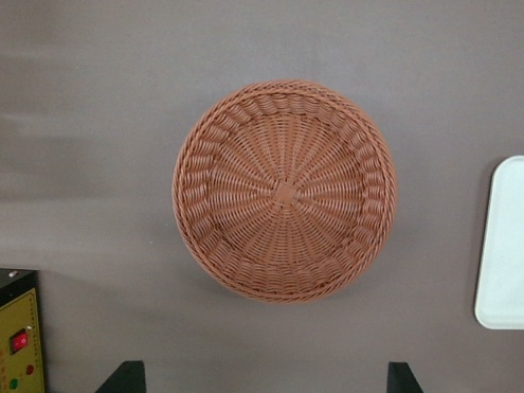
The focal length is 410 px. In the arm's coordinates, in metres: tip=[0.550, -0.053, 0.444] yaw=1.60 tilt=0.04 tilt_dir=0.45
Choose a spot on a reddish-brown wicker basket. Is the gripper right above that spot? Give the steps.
Reddish-brown wicker basket: at (285, 190)
Spot straight below the gripper: (285, 213)
Offset right in the image ≈ 0.001 m
Offset up in the image ≈ 0.033 m
Image right, in the arm's axes = (cos(yaw), sin(yaw)) = (cos(1.60), sin(1.60)) = (-0.029, 1.000)
Image up, in the arm's axes = (-sin(yaw), cos(yaw)) = (-1.000, -0.029)
Move = offset right × image right + offset up × image up = 0.001 × (-0.029, 1.000) + 0.033 × (-1.000, -0.029) = (-0.033, 0.000) m
New position = tip + move = (0.550, -0.053) + (-0.033, 0.000) = (0.517, -0.053) m
Length of the move = √((-0.033)² + 0.000²) = 0.033 m
Lined up (within 0.02 m)? 0.033 ≥ 0.02, so no
